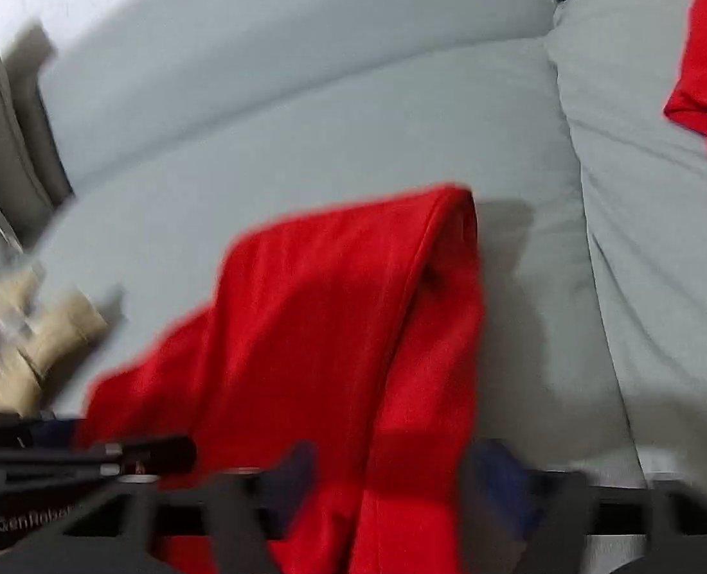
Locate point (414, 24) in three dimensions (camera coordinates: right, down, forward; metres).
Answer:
(0.065, -0.320, 0.512)

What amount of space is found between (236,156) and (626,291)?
433 mm

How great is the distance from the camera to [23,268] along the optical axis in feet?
2.23

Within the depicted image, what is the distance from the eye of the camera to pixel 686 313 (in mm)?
186

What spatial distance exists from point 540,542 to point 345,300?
0.481 feet

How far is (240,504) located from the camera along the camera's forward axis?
0.08m

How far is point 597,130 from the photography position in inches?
11.76

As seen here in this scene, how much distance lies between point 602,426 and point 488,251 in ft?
0.43

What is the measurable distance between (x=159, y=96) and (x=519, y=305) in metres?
0.65

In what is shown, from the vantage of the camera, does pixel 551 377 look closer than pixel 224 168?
Yes

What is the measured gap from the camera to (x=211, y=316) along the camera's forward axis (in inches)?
9.97

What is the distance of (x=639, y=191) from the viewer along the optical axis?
0.786 ft

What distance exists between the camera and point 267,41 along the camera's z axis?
57.3cm

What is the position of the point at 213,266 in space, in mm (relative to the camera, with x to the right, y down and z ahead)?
(-117, -19, 387)

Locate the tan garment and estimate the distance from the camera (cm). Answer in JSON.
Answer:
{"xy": [53, 334], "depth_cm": 35.5}

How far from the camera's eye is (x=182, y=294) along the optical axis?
0.38 metres

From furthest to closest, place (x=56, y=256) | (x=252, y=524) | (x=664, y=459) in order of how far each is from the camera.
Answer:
(x=56, y=256), (x=664, y=459), (x=252, y=524)
